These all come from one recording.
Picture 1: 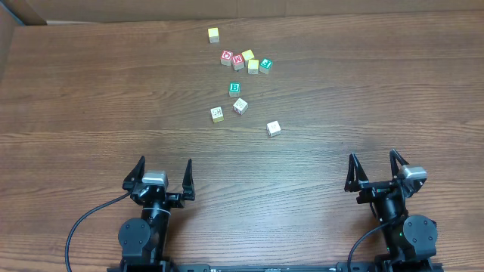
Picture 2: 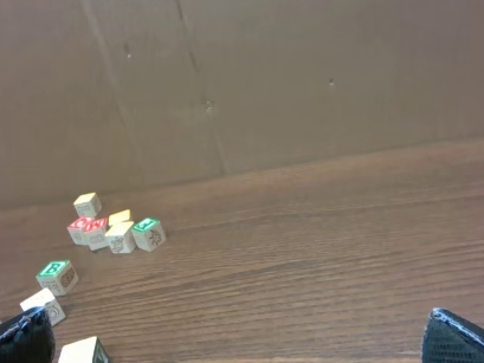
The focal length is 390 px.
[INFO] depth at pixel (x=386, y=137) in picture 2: 580 millimetres
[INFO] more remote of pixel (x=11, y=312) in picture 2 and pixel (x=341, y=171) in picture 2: pixel (x=341, y=171) in picture 2
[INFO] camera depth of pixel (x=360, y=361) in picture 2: 281 millimetres
